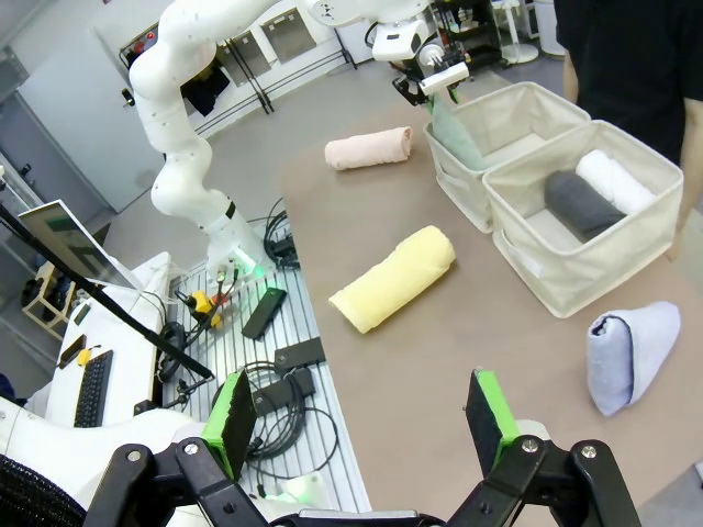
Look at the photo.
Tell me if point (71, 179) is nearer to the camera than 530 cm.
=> Yes
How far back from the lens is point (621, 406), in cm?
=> Roughly 41.5 cm from the viewpoint.
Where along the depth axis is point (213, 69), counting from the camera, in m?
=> The camera is 3.703 m from point (213, 69).
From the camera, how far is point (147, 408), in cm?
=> Point (147, 408) sits about 86.6 cm away.
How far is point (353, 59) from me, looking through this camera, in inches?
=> Estimated at 151.4 in.
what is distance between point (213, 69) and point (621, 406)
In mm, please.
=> They're about 4425 mm apart.
